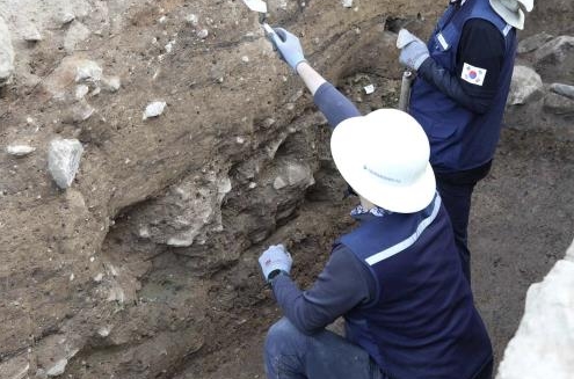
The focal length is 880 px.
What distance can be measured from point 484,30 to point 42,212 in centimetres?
156

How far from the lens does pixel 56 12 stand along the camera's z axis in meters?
2.93

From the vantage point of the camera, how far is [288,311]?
8.38 feet

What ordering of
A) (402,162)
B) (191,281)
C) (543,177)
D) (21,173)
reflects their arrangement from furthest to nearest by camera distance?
(543,177) → (191,281) → (21,173) → (402,162)

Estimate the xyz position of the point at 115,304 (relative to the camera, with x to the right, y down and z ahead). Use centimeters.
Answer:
(-62, 41, 323)

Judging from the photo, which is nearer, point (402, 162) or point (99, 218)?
point (402, 162)

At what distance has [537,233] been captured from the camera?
4.02 meters

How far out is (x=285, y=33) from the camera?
3.25m

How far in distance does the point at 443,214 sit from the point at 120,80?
1240mm

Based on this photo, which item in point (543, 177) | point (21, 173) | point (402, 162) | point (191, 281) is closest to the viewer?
point (402, 162)

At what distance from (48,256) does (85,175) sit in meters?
0.29

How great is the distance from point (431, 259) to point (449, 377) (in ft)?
1.25

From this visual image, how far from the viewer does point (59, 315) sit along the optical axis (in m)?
3.08

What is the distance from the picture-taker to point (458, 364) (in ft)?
8.32

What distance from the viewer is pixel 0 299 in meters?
2.93

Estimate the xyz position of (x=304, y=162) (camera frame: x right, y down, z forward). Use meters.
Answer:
(0.08, -0.12, 3.80)

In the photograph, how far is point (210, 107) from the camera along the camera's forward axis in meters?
3.32

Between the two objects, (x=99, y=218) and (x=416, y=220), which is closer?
(x=416, y=220)

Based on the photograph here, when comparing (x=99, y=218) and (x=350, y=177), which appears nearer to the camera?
(x=350, y=177)

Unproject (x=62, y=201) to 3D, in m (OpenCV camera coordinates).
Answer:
(-0.74, 0.04, 2.97)

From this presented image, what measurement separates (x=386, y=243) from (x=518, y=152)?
2411 mm

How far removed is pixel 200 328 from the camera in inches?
141

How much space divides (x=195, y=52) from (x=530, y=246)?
5.86 feet
